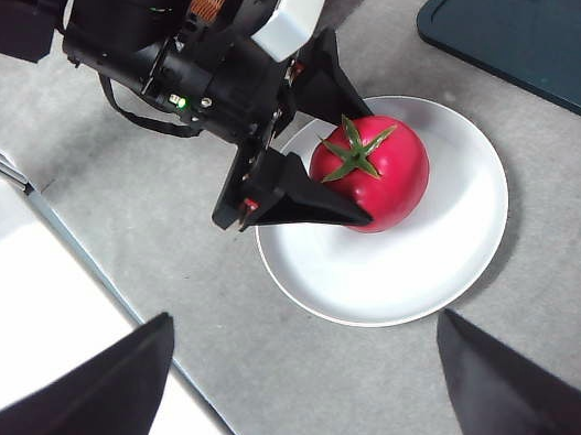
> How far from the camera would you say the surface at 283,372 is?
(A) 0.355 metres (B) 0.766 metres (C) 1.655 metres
(A) 0.355 metres
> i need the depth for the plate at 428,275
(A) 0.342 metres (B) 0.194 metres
(A) 0.342 metres
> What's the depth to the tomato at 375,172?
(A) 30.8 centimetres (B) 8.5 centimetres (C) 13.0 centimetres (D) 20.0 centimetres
(A) 30.8 centimetres
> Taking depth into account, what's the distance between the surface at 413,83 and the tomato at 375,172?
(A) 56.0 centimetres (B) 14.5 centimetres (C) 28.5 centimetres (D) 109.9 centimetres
(B) 14.5 centimetres
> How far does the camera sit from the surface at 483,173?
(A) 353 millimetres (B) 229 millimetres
(A) 353 millimetres
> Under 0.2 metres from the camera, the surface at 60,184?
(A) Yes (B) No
(B) No
